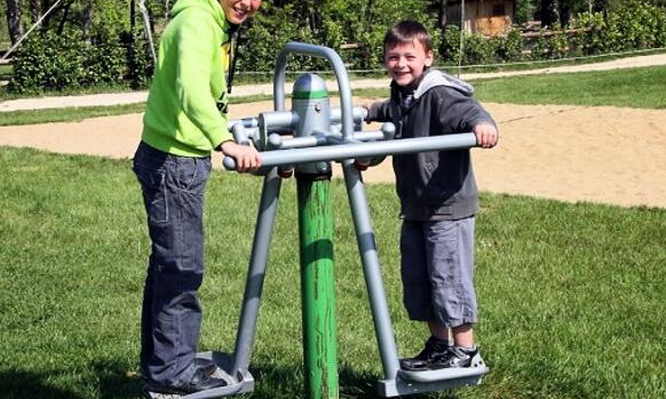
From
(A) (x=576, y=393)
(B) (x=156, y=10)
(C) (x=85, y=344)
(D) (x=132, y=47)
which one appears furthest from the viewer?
(B) (x=156, y=10)

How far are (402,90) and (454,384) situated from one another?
1038 mm

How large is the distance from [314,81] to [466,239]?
2.54ft

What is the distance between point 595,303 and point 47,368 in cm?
264

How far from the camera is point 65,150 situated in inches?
511

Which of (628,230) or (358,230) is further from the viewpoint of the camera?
(628,230)

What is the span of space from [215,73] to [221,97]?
12 cm

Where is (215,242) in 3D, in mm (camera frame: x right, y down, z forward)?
(-768, 285, 7154)

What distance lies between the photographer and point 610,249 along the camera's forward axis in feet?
22.1

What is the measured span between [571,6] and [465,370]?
4294 centimetres

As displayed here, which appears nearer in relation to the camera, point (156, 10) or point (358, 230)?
point (358, 230)

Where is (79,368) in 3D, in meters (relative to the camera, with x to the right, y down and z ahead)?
(-1.07, 0.71, 4.60)

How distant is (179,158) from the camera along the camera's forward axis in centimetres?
355

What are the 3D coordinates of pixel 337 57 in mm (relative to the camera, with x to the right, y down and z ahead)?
(12, -432, 3314)

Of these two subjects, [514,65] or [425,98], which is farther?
[514,65]

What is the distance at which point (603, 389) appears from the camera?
4.09 meters

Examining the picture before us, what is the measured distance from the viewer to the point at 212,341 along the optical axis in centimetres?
495

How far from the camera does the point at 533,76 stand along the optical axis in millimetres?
24348

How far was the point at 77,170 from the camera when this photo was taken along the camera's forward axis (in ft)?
35.1

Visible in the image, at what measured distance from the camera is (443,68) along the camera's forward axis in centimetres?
2725

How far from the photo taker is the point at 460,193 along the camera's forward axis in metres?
3.70

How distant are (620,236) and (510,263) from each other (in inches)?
44.3

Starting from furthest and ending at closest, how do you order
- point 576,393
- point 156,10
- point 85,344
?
1. point 156,10
2. point 85,344
3. point 576,393
